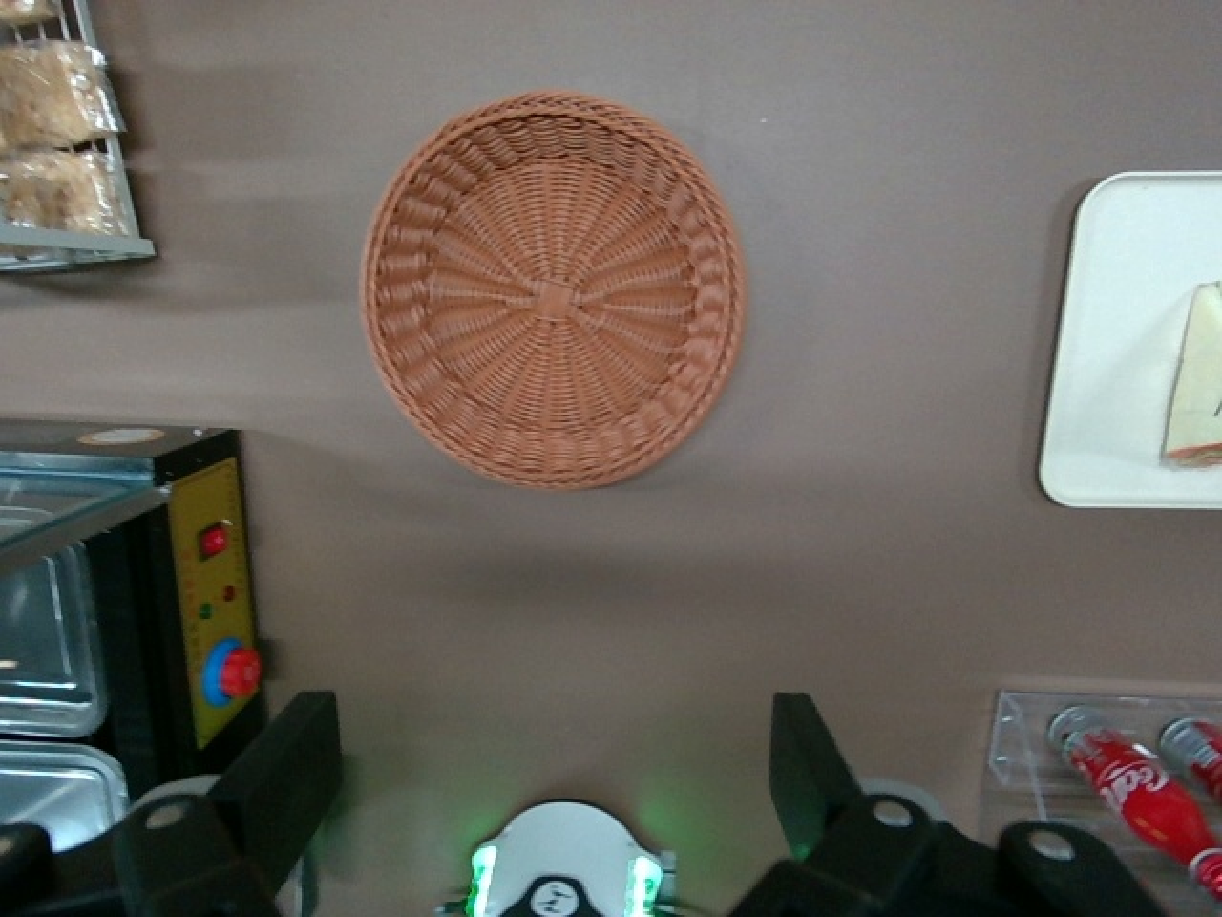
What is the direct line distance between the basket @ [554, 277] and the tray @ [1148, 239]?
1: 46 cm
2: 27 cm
1: 46 cm
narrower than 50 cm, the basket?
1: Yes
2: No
1: Yes
